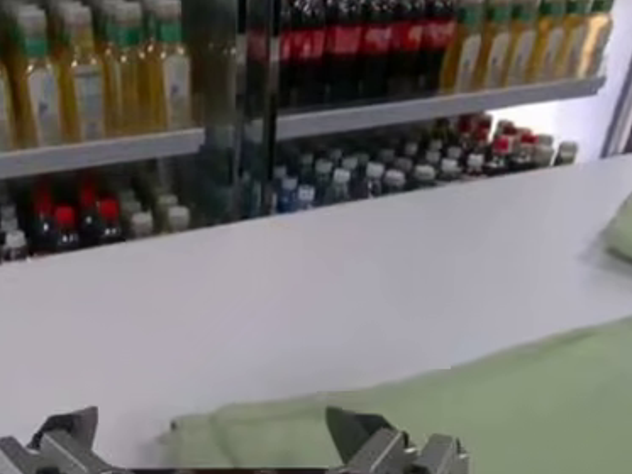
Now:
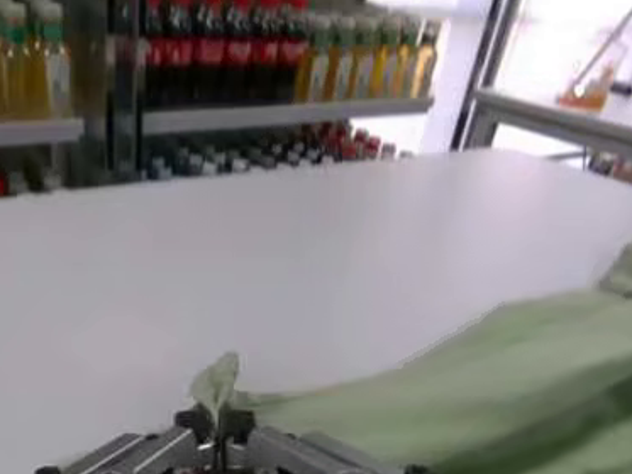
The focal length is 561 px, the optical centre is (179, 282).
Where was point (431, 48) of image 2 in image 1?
[605, 15]
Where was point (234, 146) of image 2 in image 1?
[361, 148]
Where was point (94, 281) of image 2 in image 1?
[327, 367]
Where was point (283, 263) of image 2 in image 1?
[591, 324]
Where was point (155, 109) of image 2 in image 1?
[284, 111]
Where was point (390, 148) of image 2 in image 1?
[546, 139]
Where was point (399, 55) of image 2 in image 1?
[564, 26]
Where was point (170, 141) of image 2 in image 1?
[291, 146]
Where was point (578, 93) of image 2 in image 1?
out of view
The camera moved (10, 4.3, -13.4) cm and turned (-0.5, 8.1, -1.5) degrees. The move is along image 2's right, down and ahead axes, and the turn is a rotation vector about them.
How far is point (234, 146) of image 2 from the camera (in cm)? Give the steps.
Same point in image 1: (361, 148)
Lens distortion: small
Corrected for the turn = (361, 148) rotated by (0.5, -8.1, 1.5) degrees = (280, 151)
Shift in x = 280 - 234 = 46 px
Pixels from centre = 280 - 179 = 101 px
Depth = (focal length * move right - pixels from centre * move ahead) / shift = (561 * 10 - 101 * (-13.4)) / 46 = (5610 - (-1353.4)) / 46 = 6963.4 / 46 = 151.4 cm
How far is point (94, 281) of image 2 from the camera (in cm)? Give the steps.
Same point in image 1: (327, 367)
Lens distortion: small
Corrected for the turn = (327, 367) rotated by (0.5, -8.1, 1.5) degrees = (242, 363)
Shift in x = 242 - 94 = 148 px
Pixels from centre = 242 - 179 = 63 px
Depth = (focal length * move right - pixels from centre * move ahead) / shift = (561 * 10 - 63 * (-13.4)) / 148 = (5610 - (-844.2)) / 148 = 6454.2 / 148 = 43.6 cm
